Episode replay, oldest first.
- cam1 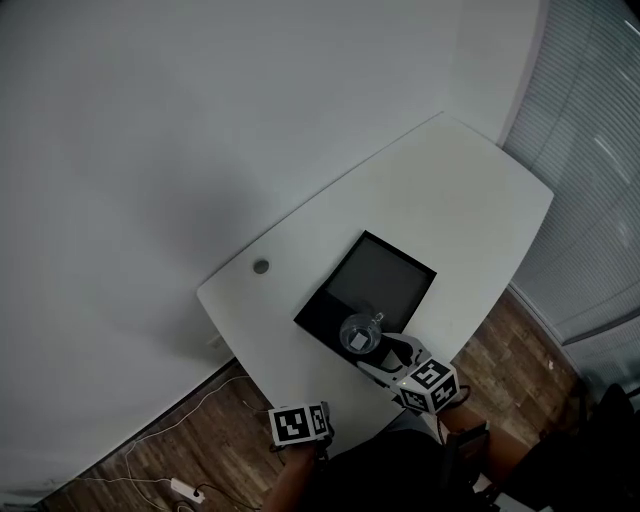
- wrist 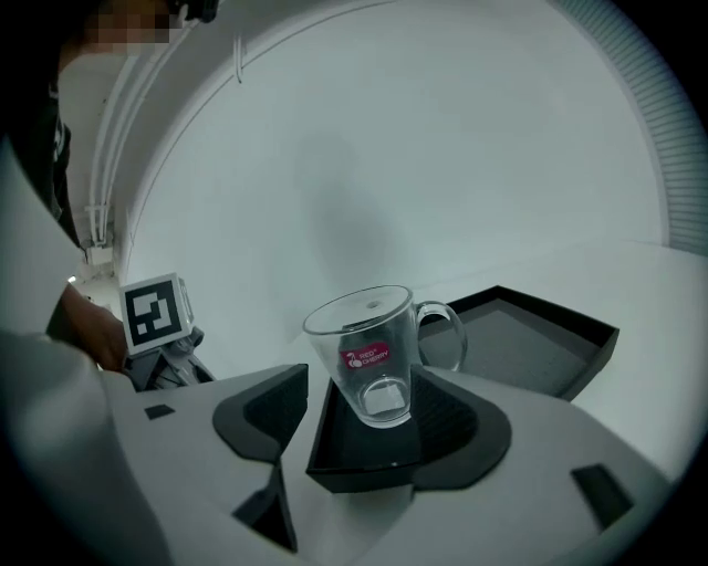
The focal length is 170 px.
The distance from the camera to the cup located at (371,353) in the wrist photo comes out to 3.4 inches.
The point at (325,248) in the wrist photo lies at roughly 15.6 inches from the camera.
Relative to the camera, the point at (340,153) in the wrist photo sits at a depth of 13.5 inches.
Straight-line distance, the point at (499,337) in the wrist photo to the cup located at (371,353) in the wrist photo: 8.1 inches.
